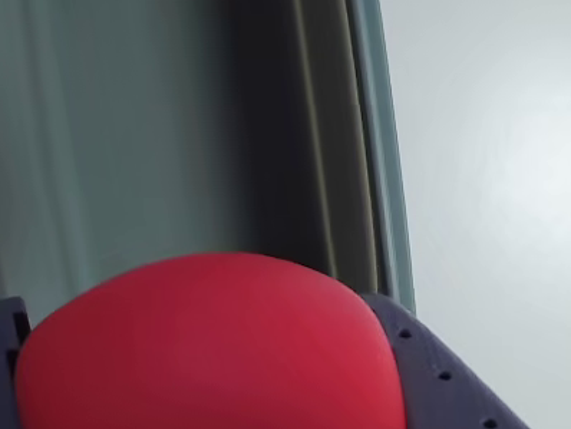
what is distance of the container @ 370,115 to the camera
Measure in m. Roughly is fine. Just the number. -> 0.20
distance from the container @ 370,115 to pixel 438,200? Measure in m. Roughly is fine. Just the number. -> 0.07
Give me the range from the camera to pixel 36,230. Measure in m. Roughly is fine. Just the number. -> 0.24
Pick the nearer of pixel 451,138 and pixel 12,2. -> pixel 12,2
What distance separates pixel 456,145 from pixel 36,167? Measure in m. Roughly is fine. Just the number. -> 0.14
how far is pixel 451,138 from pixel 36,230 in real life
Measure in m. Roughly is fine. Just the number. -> 0.14
